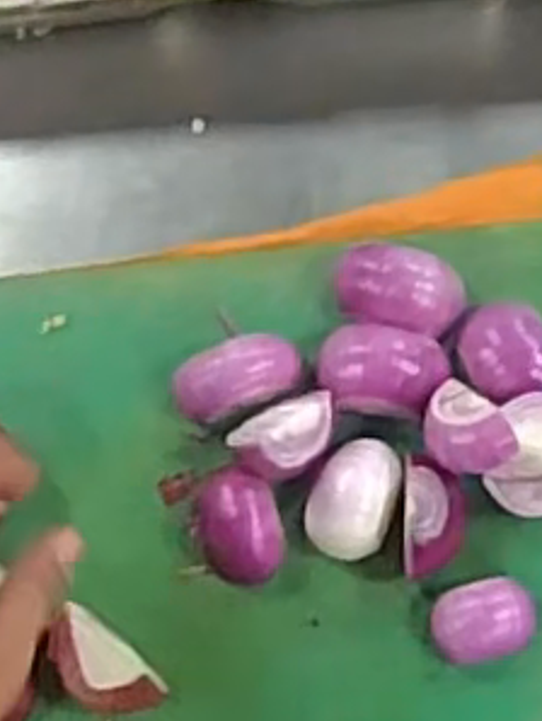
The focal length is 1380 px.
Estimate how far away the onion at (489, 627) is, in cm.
56.3
